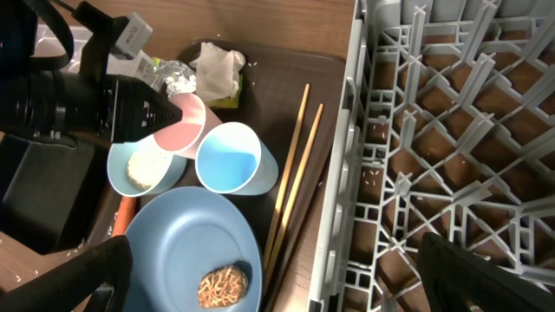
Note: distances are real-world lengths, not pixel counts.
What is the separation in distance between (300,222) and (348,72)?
17.4cm

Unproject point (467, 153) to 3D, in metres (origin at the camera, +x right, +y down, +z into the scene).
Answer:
(0.192, -0.001, 0.278)

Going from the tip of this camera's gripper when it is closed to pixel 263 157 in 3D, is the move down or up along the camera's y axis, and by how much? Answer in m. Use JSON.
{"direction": "up", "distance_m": 0.032}

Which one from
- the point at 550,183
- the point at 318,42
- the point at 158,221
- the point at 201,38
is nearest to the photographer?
the point at 550,183

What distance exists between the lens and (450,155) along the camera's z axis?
0.285 metres

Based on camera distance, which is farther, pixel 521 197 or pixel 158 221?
pixel 158 221

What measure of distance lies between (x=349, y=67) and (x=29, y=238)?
589mm

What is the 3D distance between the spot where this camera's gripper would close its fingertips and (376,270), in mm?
230

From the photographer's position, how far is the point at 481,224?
255 mm

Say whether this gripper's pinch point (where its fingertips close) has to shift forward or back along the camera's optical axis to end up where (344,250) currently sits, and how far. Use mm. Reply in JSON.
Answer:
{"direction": "forward", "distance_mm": 184}

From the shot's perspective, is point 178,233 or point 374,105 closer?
point 374,105

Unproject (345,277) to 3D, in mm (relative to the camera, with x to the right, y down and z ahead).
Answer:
(72, 126, 285)

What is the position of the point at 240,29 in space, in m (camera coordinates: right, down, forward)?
(-0.056, -0.203, 0.457)

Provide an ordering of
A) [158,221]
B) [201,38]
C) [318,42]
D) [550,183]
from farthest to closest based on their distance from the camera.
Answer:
[201,38] > [318,42] > [158,221] > [550,183]

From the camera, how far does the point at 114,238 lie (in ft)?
0.281

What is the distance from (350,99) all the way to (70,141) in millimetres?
274

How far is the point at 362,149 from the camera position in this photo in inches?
12.21

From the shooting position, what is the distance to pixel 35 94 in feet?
0.739

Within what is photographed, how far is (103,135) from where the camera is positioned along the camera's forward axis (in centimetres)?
27.3

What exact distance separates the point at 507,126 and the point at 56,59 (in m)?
0.424

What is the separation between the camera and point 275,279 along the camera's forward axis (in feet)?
1.053

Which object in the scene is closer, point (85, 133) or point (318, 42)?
point (85, 133)

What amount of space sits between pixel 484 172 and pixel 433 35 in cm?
17.0

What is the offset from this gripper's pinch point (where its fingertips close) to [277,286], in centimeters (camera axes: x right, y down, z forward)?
(0.4, 11.5, 22.3)

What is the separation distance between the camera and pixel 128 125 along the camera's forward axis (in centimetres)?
27.8

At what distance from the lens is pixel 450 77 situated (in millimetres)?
311

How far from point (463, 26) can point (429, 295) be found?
336mm
